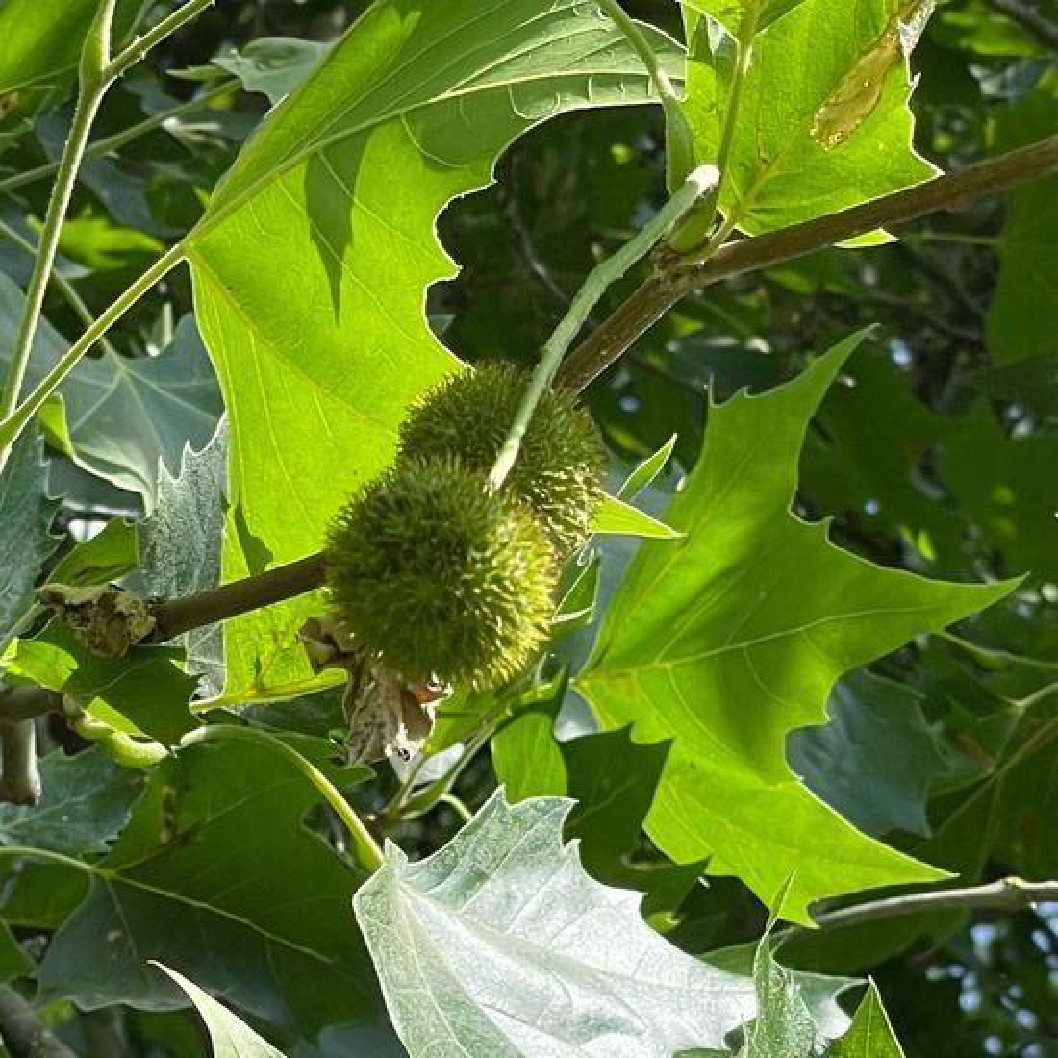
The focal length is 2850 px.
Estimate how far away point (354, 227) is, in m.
0.39
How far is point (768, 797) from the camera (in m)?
0.47
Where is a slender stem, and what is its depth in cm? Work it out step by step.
Position in the image: (585, 308)
Edges: (489, 485), (701, 166)
Span in pixels = √((701 − 489)² + (485 − 166)²) = 383 px
Real span ≈ 4.4 cm
Depth = focal length × real span / span in pixels = 2850 × 4.4 / 383 = 32.7 cm
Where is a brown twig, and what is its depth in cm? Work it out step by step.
Position in the image: (235, 597)
Edges: (147, 641), (322, 568)
Span in pixels = √((322 − 147)² + (641 − 568)²) = 190 px
Real span ≈ 2.2 cm
Depth = focal length × real span / span in pixels = 2850 × 2.2 / 190 = 33.0 cm
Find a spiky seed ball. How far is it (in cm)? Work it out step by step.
Position in the image: (441, 574)
Edges: (352, 499), (531, 653)
Span in pixels = √((531 − 352)² + (653 − 499)²) = 236 px
Real span ≈ 2.7 cm
Depth = focal length × real span / span in pixels = 2850 × 2.7 / 236 = 32.6 cm
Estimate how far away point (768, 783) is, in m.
0.47
